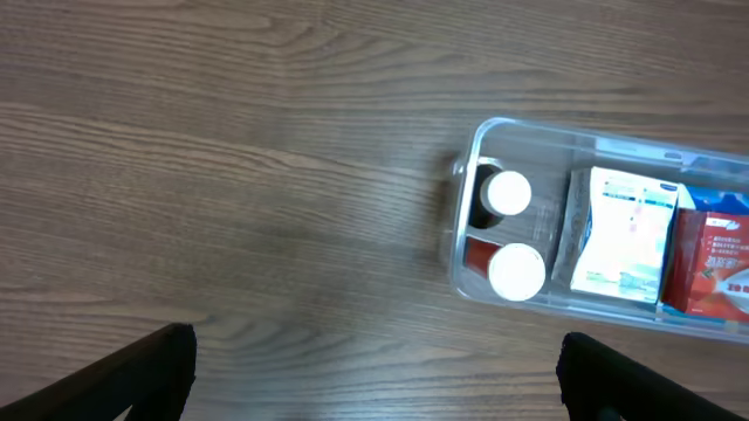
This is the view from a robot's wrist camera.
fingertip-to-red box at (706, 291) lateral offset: 27 cm right
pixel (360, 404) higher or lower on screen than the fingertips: lower
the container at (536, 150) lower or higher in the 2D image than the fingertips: higher
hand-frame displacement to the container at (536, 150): 16 cm right; 4 cm down; 29 cm forward
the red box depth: 31 cm
